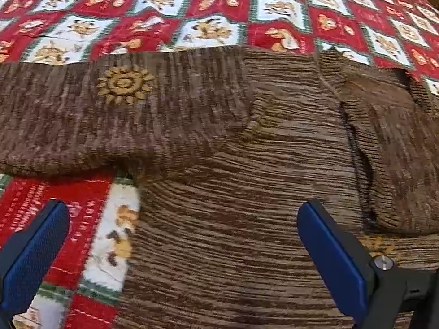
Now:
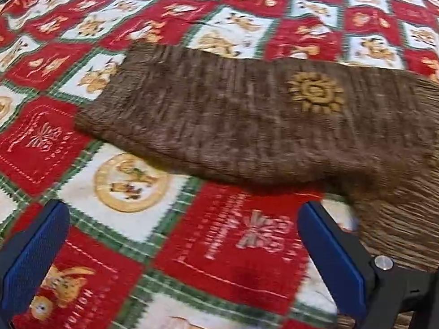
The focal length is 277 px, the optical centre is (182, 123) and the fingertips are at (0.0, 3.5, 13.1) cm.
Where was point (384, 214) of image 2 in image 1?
[172, 194]
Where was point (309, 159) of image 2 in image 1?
[87, 149]
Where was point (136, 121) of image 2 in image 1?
out of view
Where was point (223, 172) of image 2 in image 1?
[21, 168]
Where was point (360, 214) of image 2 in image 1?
[142, 196]
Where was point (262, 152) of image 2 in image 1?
[58, 147]
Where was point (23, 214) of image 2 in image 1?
out of view
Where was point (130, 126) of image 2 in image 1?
out of view
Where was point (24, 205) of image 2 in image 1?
out of view
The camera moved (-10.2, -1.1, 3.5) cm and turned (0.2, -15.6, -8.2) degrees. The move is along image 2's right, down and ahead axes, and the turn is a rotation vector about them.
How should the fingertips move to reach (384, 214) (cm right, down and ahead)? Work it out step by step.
In image 1: (172, 194)
Lens distortion: too large to triangulate
Estimated depth ≈ 14.5 cm
Right of the camera ≈ 13.9 cm
Down from the camera ≈ 6.3 cm
Offset = (right, down, depth) - fingertips = (13.9, 6.3, 14.5) - (0.0, 3.5, 13.1) = (13.9, 2.8, 1.4) cm
Between the fingers? no
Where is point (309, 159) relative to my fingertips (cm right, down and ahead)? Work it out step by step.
In image 1: (87, 149)
Lens distortion: too large to triangulate
Estimated depth ≈ 17.2 cm
Right of the camera ≈ 8.6 cm
Down from the camera ≈ 2.5 cm
Offset = (right, down, depth) - fingertips = (8.6, 2.5, 17.2) - (0.0, 3.5, 13.1) = (8.6, -1.0, 4.1) cm
Between the fingers? no
